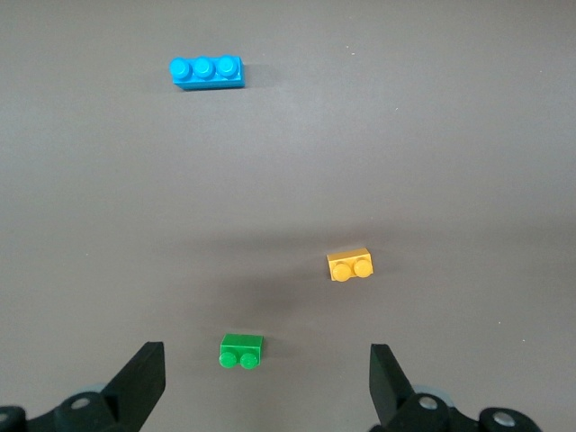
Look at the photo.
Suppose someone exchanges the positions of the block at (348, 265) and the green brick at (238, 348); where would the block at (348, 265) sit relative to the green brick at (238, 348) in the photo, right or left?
left
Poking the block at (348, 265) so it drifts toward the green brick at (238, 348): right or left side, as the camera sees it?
right
